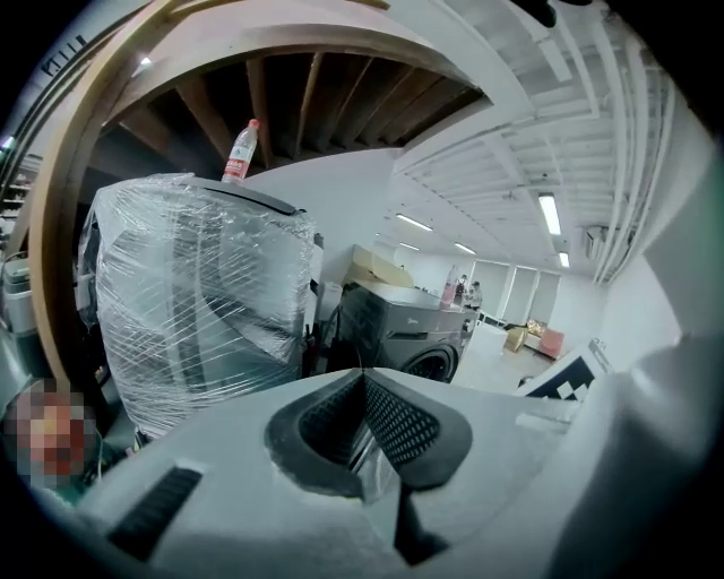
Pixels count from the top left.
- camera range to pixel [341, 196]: 172 cm
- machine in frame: 1
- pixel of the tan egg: Can't see any tan egg
